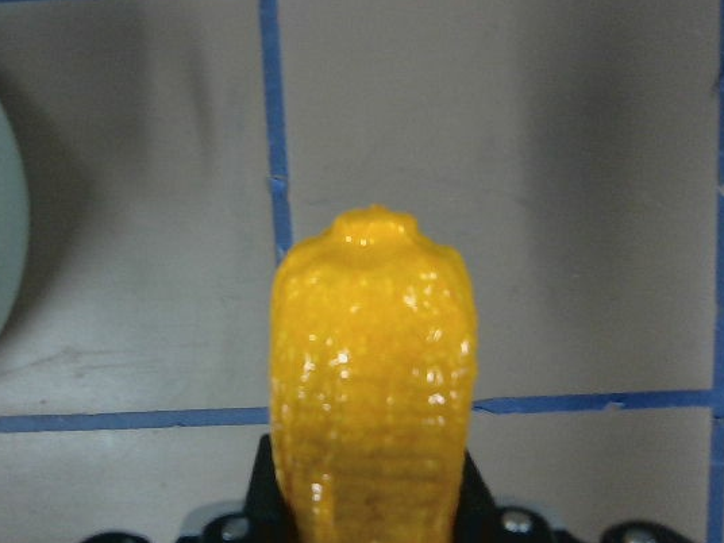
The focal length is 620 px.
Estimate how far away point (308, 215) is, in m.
0.340
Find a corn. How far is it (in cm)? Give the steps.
Location: (373, 318)
Endpoints: (272, 387), (472, 387)
Apparent size = 472 - 272 = 200 px
Actual size ≈ 4.1 cm
Depth = focal length * actual size / apparent size = 620 * 4.1 / 200 = 12.7 cm
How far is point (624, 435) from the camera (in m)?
0.352
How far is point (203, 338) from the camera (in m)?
0.352
